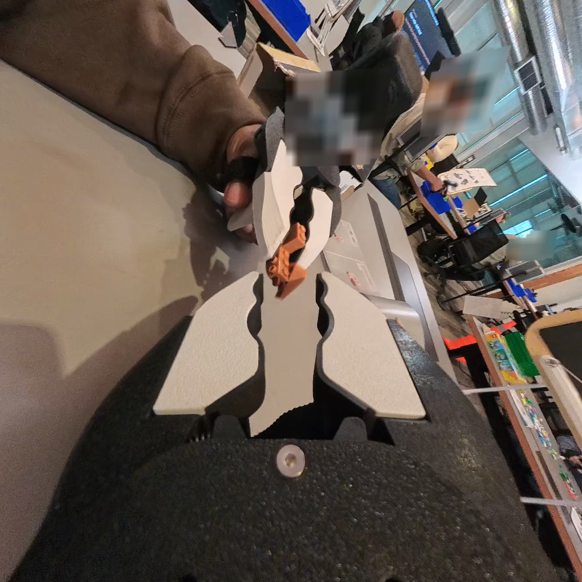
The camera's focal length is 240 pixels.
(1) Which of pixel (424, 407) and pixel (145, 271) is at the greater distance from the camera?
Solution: Probably pixel (145, 271).
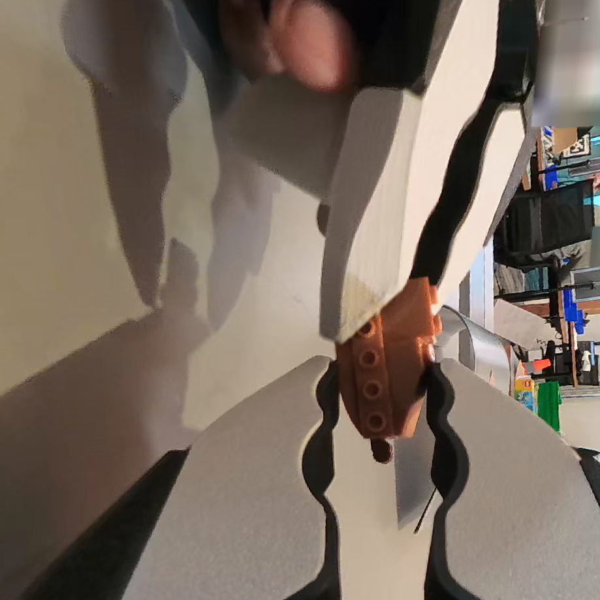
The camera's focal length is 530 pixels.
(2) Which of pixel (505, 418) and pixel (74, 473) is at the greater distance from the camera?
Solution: Probably pixel (74, 473).
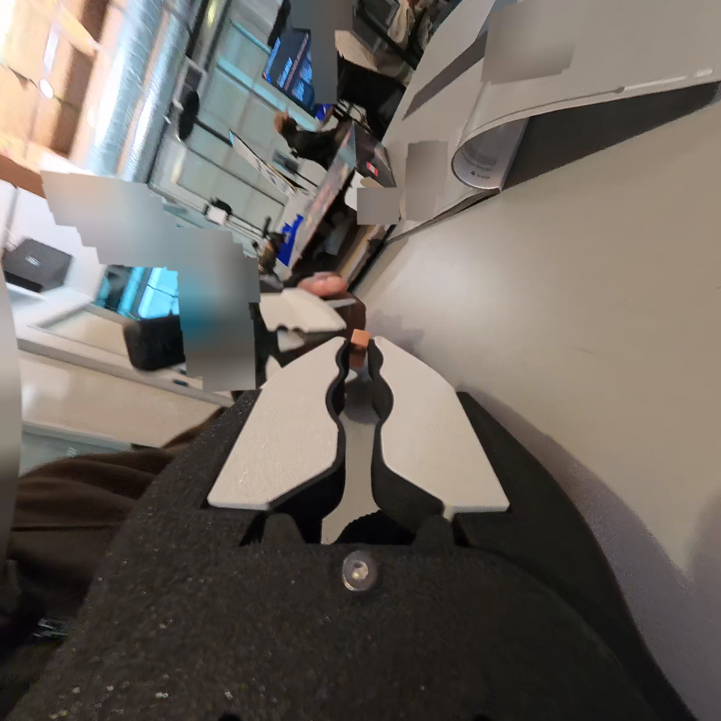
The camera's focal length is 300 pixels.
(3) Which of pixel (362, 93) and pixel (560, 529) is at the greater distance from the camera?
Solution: Probably pixel (362, 93).
